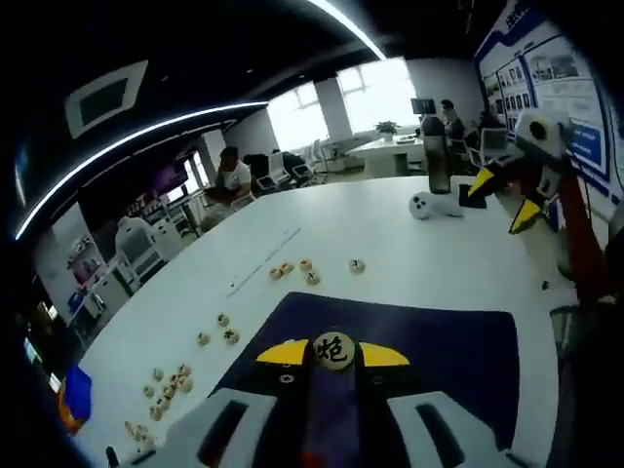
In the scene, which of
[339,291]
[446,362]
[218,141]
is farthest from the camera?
[218,141]

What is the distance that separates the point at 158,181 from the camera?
2.09 metres

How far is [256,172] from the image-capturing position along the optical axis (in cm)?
327.3

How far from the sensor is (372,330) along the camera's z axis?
25.0 cm

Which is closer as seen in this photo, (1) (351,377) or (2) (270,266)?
(1) (351,377)

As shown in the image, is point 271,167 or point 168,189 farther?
point 271,167

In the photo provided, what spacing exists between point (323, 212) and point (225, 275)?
14.06 inches

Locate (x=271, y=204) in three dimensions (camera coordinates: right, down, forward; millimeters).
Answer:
(-267, -224, 948)

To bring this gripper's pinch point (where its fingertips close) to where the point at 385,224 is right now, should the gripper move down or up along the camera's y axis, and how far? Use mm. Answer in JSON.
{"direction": "up", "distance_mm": 113}

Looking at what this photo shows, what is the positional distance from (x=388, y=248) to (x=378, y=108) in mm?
4602

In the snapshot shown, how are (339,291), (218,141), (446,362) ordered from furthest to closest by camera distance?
(218,141) → (339,291) → (446,362)

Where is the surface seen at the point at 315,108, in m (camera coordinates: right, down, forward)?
(-0.283, -3.447, 4.118)

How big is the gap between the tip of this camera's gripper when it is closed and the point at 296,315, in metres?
0.20

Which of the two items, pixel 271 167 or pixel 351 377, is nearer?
pixel 351 377

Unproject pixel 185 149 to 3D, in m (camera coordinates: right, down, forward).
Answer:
(-4.540, -3.254, 4.852)

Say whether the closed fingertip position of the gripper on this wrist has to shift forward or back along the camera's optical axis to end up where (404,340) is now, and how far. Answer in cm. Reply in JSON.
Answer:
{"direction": "forward", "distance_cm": 9.7}

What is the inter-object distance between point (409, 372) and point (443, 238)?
0.37 meters

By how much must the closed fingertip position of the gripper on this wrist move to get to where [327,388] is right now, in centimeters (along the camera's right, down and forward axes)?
(0.3, 10.5, 7.1)

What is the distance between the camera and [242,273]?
465 millimetres

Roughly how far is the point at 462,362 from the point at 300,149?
17.285 ft

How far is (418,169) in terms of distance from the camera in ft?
11.41

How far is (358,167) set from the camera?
452.7 cm

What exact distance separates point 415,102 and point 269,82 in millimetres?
3157

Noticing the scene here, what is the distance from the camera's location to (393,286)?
0.31 metres

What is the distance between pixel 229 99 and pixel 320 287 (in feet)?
16.79

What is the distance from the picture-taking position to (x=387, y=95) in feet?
10.97

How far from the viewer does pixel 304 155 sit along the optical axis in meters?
4.33
